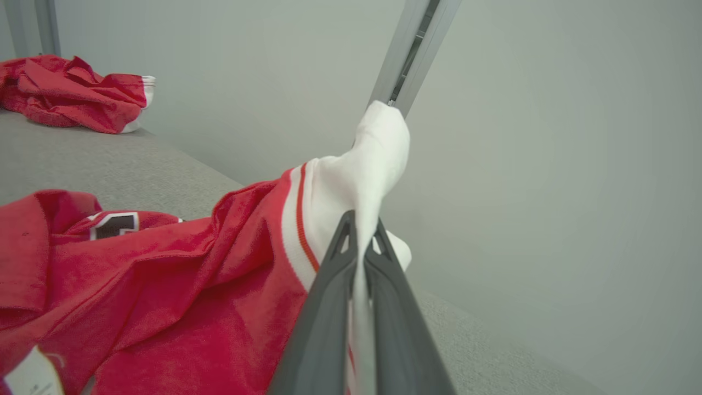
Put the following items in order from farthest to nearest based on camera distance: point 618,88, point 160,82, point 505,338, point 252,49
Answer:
point 160,82 → point 252,49 → point 618,88 → point 505,338

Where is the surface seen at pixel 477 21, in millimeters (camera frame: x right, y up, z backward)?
(206, 286, -428)

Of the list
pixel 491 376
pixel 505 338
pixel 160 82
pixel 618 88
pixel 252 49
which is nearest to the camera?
pixel 491 376

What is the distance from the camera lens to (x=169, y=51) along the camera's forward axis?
645 mm

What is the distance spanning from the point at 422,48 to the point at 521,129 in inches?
8.87

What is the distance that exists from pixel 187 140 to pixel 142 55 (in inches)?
9.37

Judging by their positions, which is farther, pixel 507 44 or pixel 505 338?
pixel 507 44

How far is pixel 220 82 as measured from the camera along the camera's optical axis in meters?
0.632

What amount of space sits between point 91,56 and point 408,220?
39.22 inches

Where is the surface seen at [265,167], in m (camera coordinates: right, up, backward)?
(-0.215, 0.076, -0.684)

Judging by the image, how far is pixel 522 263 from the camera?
0.561 m

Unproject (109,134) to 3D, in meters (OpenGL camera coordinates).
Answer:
(-0.353, 0.093, -0.384)

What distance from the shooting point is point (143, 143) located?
1.326 ft

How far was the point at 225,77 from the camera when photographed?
24.44 inches

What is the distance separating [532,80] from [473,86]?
0.297ft

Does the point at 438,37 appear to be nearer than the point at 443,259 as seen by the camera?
Yes

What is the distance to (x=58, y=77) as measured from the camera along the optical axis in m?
0.342

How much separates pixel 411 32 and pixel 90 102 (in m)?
0.506

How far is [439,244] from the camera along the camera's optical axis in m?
0.608

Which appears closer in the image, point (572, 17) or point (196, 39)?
point (572, 17)

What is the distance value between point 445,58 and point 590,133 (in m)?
0.272

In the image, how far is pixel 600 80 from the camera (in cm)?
40.3

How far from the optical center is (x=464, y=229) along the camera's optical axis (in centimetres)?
57.4
